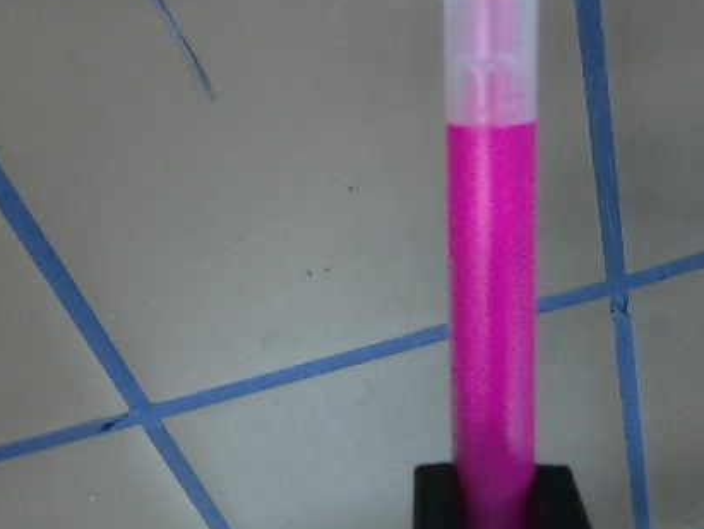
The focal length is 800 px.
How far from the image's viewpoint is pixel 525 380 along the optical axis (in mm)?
139

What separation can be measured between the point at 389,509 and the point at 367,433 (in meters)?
0.07

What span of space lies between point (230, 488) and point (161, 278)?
0.15 m

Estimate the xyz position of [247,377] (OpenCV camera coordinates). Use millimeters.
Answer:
(-50, 55, 396)

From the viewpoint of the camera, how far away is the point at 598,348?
40.5 cm

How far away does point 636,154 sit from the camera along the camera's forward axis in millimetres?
337

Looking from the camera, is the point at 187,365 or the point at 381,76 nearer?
the point at 381,76

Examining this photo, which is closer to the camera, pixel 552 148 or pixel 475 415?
pixel 475 415

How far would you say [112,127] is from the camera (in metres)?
0.31

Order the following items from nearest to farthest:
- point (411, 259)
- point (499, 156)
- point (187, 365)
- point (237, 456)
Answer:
point (499, 156) → point (411, 259) → point (187, 365) → point (237, 456)

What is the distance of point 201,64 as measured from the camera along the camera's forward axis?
0.985 feet

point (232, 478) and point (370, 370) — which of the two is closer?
point (370, 370)

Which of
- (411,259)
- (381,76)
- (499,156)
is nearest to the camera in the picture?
(499,156)

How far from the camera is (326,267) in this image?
36.1 cm

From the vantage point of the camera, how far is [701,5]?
0.977 ft

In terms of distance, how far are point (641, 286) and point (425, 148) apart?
5.45 inches

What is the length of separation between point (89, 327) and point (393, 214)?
0.14 m

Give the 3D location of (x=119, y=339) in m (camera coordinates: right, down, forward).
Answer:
(-0.105, 0.034, 0.376)

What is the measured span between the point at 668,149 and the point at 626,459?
0.689 ft

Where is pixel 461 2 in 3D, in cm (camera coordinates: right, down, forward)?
(1.8, -4.2, 12.6)

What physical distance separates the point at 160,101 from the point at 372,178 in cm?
8.9

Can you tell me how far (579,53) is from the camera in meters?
0.31

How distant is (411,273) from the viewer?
14.42 inches
